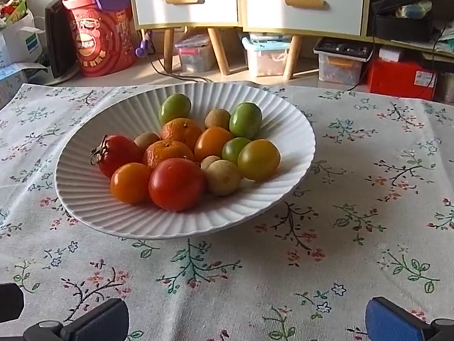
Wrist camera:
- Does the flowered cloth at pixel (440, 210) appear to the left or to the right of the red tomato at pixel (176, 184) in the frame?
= right
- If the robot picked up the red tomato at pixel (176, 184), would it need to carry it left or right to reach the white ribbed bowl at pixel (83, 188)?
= left
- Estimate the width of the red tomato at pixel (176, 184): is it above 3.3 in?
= no
